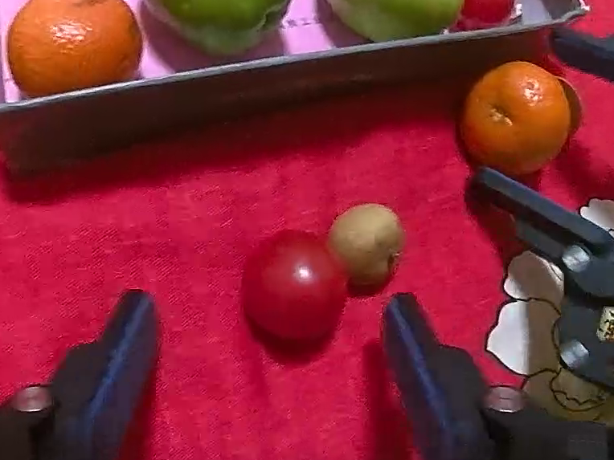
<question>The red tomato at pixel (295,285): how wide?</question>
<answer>Approx. 0.027 m.</answer>
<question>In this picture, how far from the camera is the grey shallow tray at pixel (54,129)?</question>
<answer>Approx. 0.118 m.</answer>
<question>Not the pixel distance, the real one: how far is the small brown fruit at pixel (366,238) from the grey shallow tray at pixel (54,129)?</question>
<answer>Approx. 0.089 m.</answer>
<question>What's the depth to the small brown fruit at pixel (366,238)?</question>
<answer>Approx. 0.135 m.</answer>
